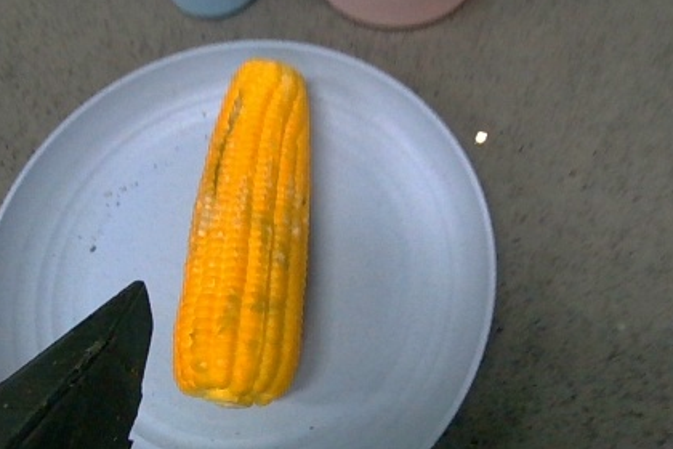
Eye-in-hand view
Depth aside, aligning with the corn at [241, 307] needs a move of 1.9 inches left and 3.9 inches down.
